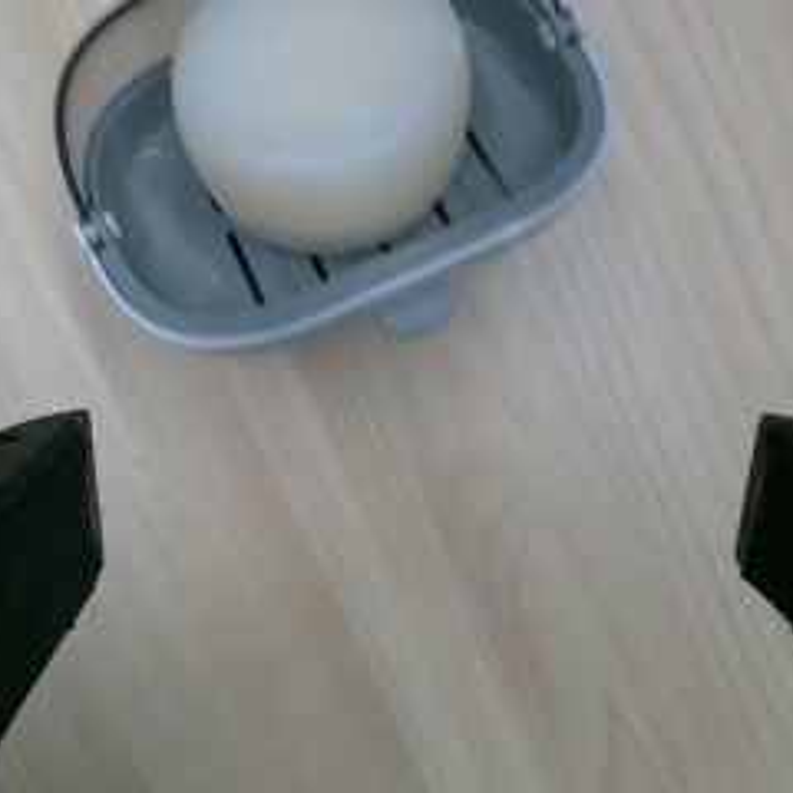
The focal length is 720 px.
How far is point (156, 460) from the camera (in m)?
0.223
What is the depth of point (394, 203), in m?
0.172
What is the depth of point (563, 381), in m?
0.233
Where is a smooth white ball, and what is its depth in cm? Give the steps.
Location: (318, 84)
Edge pixels: (180, 127), (464, 127)
Span in the image = 464 - 180 = 284 px
Physical span ~ 6.7 cm
Depth = focal length * physical span / span in the image = 720 * 6.7 / 284 = 17.0 cm
